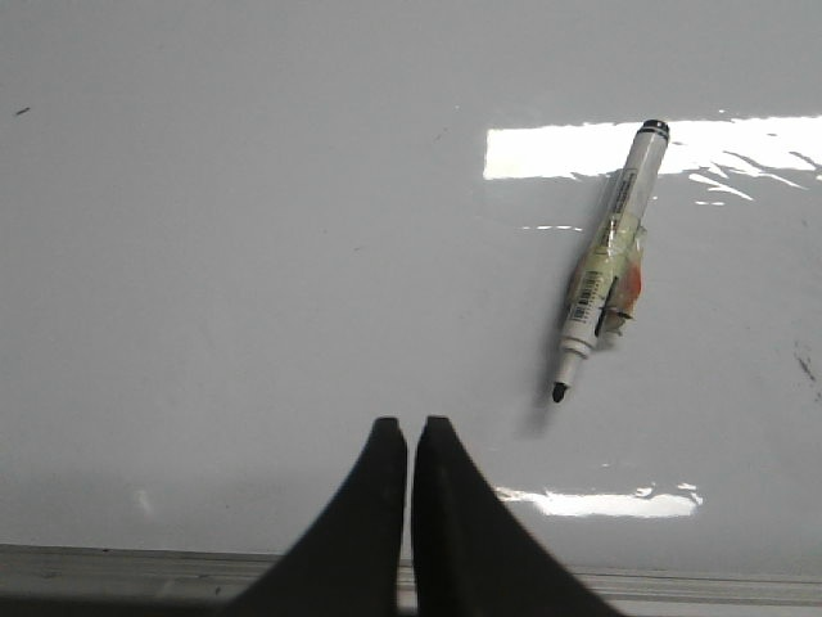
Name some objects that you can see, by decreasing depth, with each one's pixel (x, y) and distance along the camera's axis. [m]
- small clear plastic packet: [614, 261], 0.270 m
- white marker pen: [605, 282], 0.266 m

